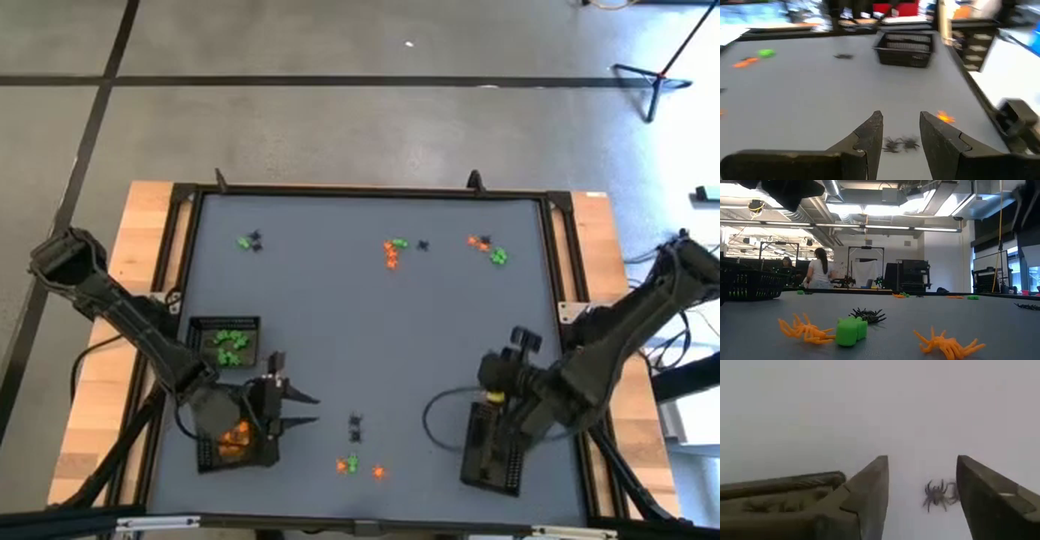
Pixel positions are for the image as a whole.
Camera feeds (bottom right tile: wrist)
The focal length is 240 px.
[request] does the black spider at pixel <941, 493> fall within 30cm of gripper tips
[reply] Yes.
